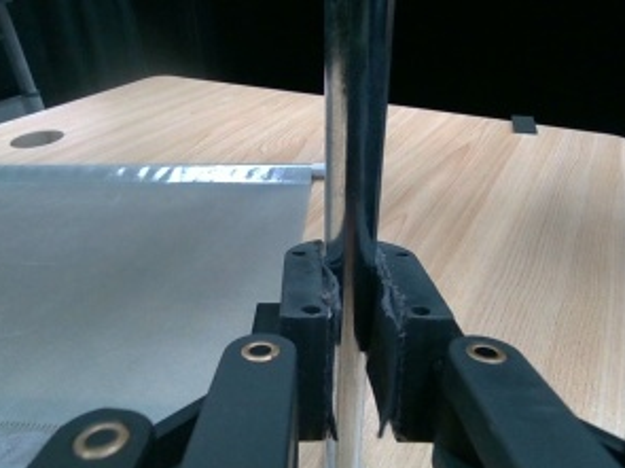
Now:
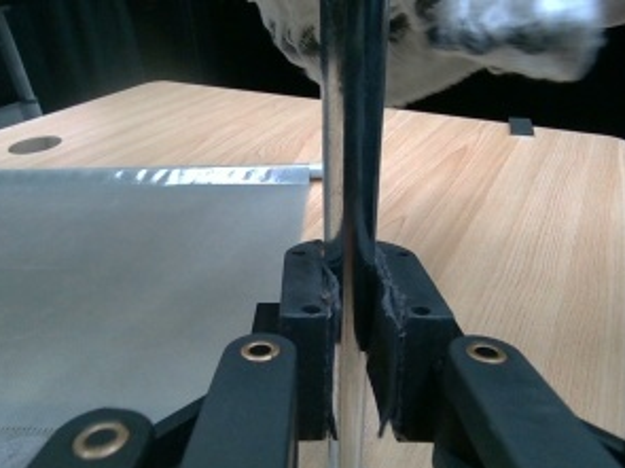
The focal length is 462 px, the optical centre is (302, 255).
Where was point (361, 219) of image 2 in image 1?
[362, 220]
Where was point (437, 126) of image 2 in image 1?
[439, 123]
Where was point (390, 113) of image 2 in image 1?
[393, 109]
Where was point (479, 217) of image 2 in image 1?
[481, 216]
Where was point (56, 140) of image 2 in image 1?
[58, 134]
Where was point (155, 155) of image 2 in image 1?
[157, 151]
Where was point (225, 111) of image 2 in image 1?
[227, 106]
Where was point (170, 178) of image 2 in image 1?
[172, 176]
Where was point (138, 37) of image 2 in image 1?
[141, 31]
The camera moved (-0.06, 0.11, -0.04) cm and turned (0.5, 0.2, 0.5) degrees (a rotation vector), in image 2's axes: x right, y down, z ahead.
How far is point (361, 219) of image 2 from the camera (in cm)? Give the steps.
In image 1: (362, 220)
Lens distortion: small
With the camera's turn undone = (362, 220) rotated by (-0.5, -0.2, -0.5) degrees = (360, 224)
Shift in y = 224 − 219 = 5 px, too small to triangulate
Estimated depth ≈ 8.7 cm
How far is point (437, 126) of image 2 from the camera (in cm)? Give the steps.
In image 1: (439, 123)
Lens distortion: small
With the camera's turn undone = (439, 123) rotated by (-0.5, -0.2, -0.5) degrees = (436, 126)
Shift in x = 436 − 437 = -1 px, too small to triangulate
Estimated depth ≈ 46.5 cm
